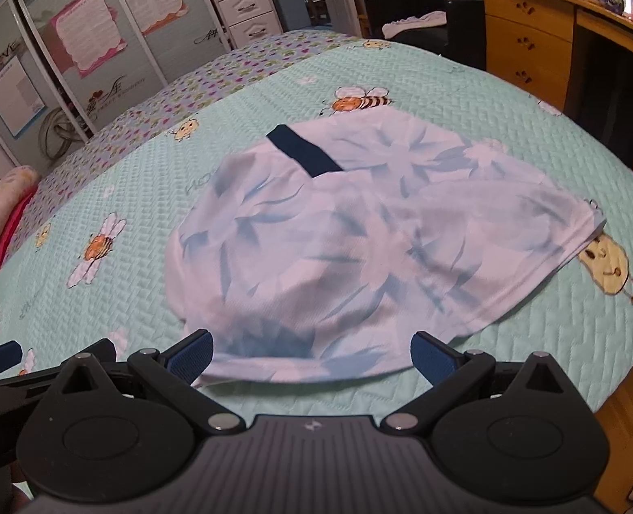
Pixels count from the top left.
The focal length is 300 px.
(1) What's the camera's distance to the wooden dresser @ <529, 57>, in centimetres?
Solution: Its depth is about 74.6 centimetres.
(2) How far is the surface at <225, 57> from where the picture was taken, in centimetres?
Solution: Around 115.3 centimetres.
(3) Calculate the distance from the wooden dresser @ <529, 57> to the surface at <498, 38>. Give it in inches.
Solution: Straight line: 6.4 inches.
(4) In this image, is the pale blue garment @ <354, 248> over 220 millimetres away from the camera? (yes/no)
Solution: yes
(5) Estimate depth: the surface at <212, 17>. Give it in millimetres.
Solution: About 1644 millimetres from the camera.
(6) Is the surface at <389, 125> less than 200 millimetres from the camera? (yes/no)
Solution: no
